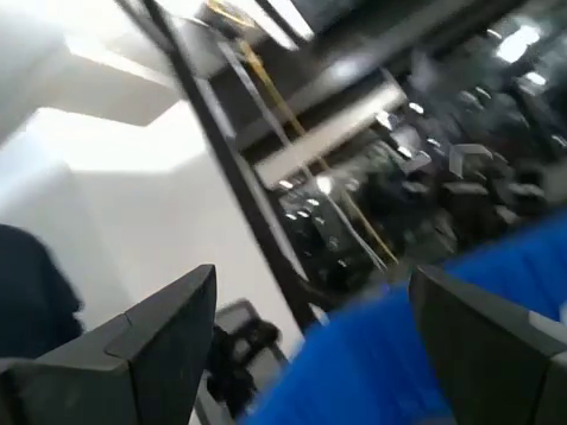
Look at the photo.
Order pixel column 552, row 287 and pixel column 191, row 163 by distance to the camera: which is closest?
=> Pixel column 552, row 287
What is the depth value of pixel column 233, row 240? No need to be exact. Say it as you would aloud.
=> Twelve feet
From the camera, how far is pixel column 201, row 33? No need to be exact. Say it as you would aloud.
=> Eleven feet
Pixel column 37, row 112 — depth? No need to be exact. Say it as you would aloud.
=> Ten feet
What's the depth of pixel column 377, row 30 in this frame? No need to be exact. Say it as you would aloud.
=> Eleven feet
what's the real distance pixel column 201, row 33 to pixel column 233, row 240
No need to be exact. Say it as you would aloud.
=> Six feet
